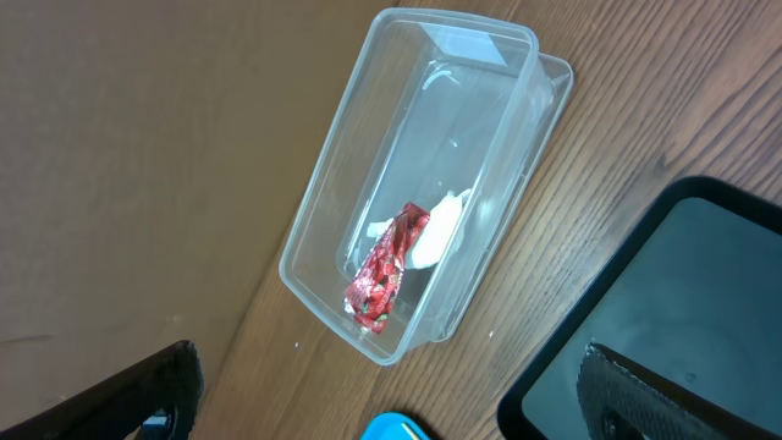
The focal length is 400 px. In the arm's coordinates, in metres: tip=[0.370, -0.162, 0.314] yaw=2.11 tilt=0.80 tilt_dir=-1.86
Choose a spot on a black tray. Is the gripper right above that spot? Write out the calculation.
Black tray: at (704, 188)
Where the gripper would land: (591, 295)
Error right in the picture: about 0.086 m
Error up in the picture: about 0.086 m
Picture right, in the arm's axes = (cos(yaw), sin(yaw)) = (cos(2.11), sin(2.11)) = (-0.513, 0.858)
Picture up, in the arm's axes = (-sin(yaw), cos(yaw)) = (-0.858, -0.513)
Move = error right * picture right + error up * picture up = 0.086 * (-0.513, 0.858) + 0.086 * (-0.858, -0.513) = (-0.118, 0.030) m
Goal = tip + move = (0.370, -0.162) + (-0.118, 0.030) = (0.252, -0.132) m
Distance to move = sqrt((-0.118)^2 + 0.030^2) = 0.122 m
Lined up (within 0.02 m)? 0.122 >= 0.02, so no
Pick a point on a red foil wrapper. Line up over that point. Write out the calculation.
Red foil wrapper: at (370, 292)
Where the gripper would land: (591, 295)
Error right in the picture: about -0.196 m
Error up in the picture: about 0.000 m
Picture right, in the arm's axes = (cos(yaw), sin(yaw)) = (cos(2.11), sin(2.11)) = (-0.513, 0.858)
Picture up, in the arm's axes = (-sin(yaw), cos(yaw)) = (-0.858, -0.513)
Move = error right * picture right + error up * picture up = -0.196 * (-0.513, 0.858) + 0.000 * (-0.858, -0.513) = (0.101, -0.168) m
Goal = tip + move = (0.370, -0.162) + (0.101, -0.168) = (0.471, -0.330) m
Distance to move = sqrt(0.101^2 + (-0.168)^2) = 0.196 m
Already lined up (within 0.02 m)? 0.196 >= 0.02, so no
